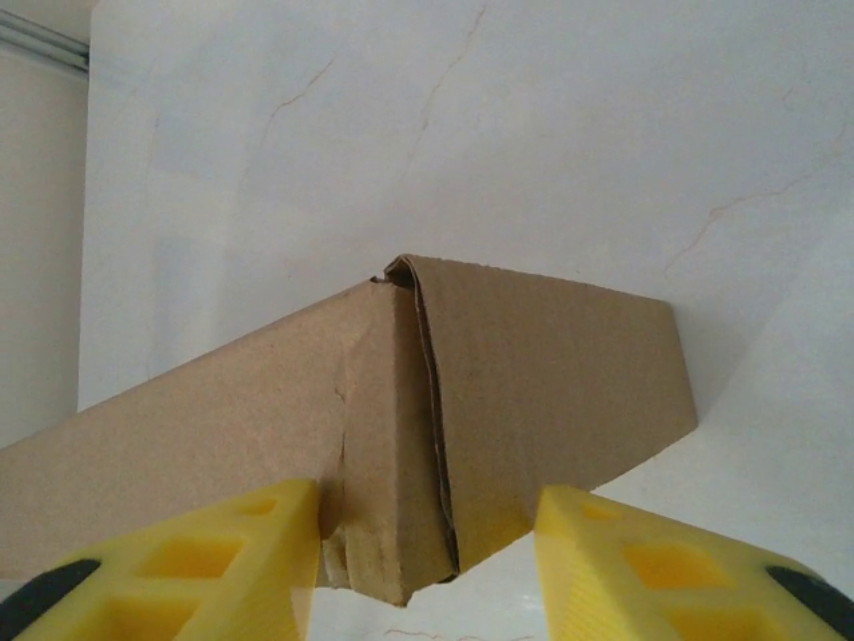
Operator: In gripper coordinates, how is the cardboard at (x=446, y=387) offset from the fingertips?
Robot: 0.2 centimeters right, 2.1 centimeters up, 0.7 centimeters forward
